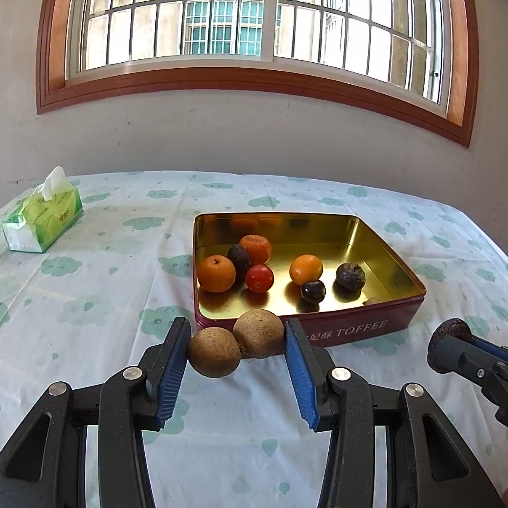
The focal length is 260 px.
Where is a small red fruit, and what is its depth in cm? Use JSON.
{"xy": [259, 277], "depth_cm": 26.8}
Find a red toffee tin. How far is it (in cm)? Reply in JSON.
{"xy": [360, 329], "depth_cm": 21.6}
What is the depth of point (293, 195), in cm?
53.6
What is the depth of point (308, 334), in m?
0.204
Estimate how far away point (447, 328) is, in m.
0.123
